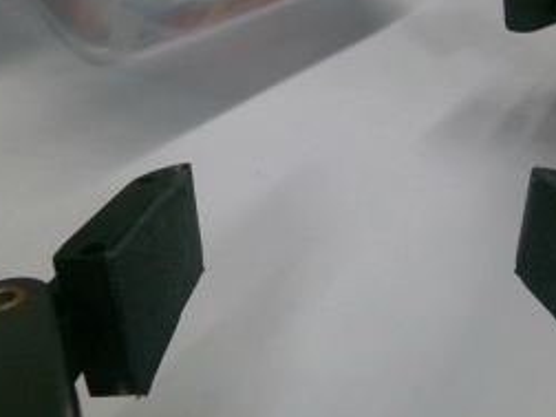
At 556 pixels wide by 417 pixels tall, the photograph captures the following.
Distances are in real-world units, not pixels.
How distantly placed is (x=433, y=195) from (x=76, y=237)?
0.168 metres

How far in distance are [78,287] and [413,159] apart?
6.91 inches

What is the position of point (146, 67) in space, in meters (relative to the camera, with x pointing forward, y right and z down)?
(0.205, -0.053, -0.058)

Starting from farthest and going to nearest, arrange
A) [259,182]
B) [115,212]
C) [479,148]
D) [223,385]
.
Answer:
[479,148]
[259,182]
[223,385]
[115,212]

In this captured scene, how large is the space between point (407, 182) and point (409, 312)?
6.2cm

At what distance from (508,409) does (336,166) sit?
11.5 cm

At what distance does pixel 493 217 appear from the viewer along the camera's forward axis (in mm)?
215

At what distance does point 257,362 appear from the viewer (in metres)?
0.153

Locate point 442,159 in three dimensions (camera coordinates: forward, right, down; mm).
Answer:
(225, 80, -24)

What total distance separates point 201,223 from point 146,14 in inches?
4.25

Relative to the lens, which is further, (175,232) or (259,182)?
(259,182)

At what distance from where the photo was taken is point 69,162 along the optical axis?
172mm

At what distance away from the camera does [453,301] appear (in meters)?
0.185

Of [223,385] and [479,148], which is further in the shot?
[479,148]

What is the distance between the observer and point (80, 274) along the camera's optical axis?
0.075 meters

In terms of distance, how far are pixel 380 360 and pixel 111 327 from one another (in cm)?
11.2

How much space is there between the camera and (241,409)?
0.145 metres

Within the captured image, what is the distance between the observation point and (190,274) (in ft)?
0.348

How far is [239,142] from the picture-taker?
0.197 m

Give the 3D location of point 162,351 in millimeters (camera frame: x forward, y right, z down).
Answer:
(92, -21, 27)

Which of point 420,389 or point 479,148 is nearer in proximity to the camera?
point 420,389

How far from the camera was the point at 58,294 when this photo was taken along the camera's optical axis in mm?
77

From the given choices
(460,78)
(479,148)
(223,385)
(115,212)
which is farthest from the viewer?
(460,78)
